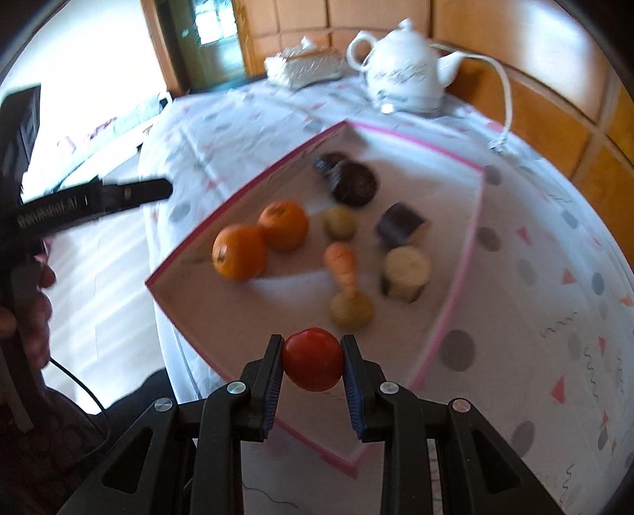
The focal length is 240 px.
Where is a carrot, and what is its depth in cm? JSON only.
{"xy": [340, 258], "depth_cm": 15.8}
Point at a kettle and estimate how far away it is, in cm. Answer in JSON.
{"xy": [397, 74], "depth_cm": 28.2}
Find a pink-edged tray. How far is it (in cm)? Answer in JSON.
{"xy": [228, 321], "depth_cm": 16.6}
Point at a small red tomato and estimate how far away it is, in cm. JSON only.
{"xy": [311, 355], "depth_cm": 9.9}
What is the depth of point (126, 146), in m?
1.463
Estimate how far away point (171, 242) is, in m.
0.221
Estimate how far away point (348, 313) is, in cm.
14.2
